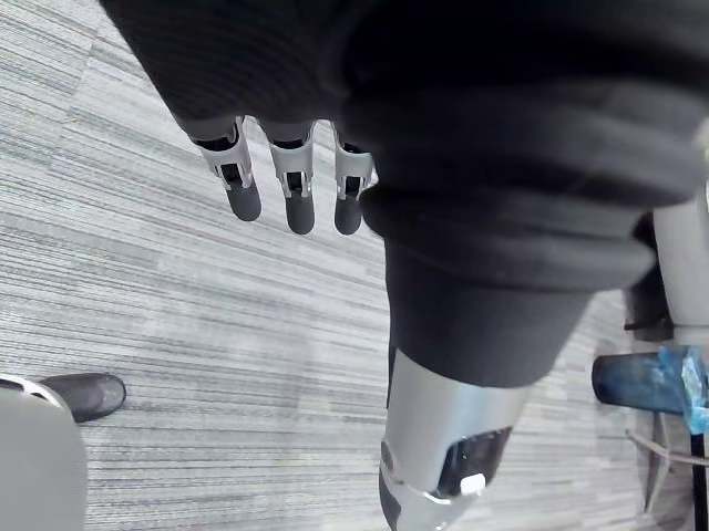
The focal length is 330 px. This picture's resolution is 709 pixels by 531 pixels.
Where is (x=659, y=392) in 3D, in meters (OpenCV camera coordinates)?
(0.925, 0.360, 1.038)

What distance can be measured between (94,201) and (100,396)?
0.284 m

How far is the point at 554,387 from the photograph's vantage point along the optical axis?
3.538ft

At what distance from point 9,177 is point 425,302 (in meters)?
0.650

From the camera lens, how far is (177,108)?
0.278 feet

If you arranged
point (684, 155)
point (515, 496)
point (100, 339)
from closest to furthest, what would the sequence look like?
1. point (684, 155)
2. point (100, 339)
3. point (515, 496)

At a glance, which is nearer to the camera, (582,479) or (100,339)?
(100,339)

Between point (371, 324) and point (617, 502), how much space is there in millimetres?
1223

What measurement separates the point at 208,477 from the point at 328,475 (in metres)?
0.215

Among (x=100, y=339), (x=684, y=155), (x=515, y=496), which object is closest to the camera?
(x=684, y=155)

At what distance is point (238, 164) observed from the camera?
147 mm

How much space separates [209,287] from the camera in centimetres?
56.7

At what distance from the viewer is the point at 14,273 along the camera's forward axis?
450 mm

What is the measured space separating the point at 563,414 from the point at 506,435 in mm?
1233

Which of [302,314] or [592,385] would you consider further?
[592,385]

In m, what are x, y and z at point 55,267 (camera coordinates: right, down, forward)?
(-0.432, -0.013, 0.473)

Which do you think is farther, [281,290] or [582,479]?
[582,479]

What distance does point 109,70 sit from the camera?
53.0 centimetres

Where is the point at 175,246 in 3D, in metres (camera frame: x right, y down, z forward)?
(-0.305, -0.050, 0.547)

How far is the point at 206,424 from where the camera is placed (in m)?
0.546

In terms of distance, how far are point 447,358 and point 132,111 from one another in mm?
672

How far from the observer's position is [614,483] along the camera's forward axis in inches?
46.86

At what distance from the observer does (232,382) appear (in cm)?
57.0
